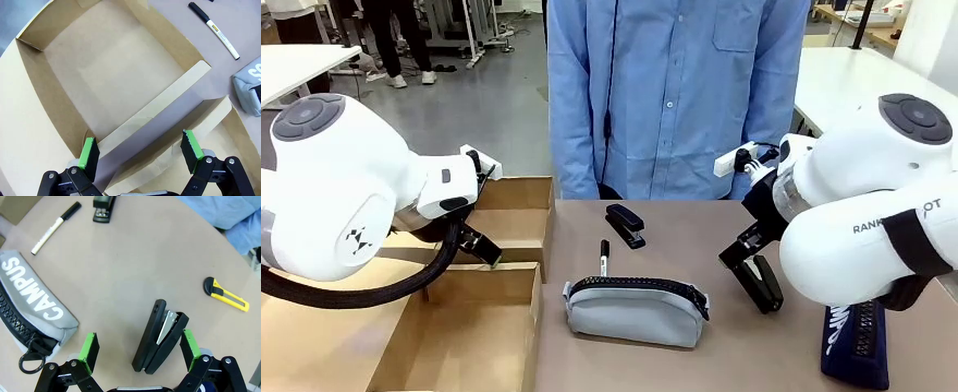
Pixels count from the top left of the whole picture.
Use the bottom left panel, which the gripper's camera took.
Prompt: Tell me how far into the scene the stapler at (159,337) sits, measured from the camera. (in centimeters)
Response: Maybe 21.9 centimeters.

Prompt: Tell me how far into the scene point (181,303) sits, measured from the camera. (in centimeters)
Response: Maybe 26.0 centimeters.

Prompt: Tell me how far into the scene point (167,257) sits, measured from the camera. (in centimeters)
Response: Maybe 26.5 centimeters.

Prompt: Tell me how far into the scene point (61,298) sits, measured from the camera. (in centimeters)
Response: Maybe 23.5 centimeters.

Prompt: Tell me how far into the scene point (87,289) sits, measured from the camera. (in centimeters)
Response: Maybe 24.2 centimeters.

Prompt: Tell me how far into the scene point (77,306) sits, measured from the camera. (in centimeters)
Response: Maybe 23.8 centimeters.

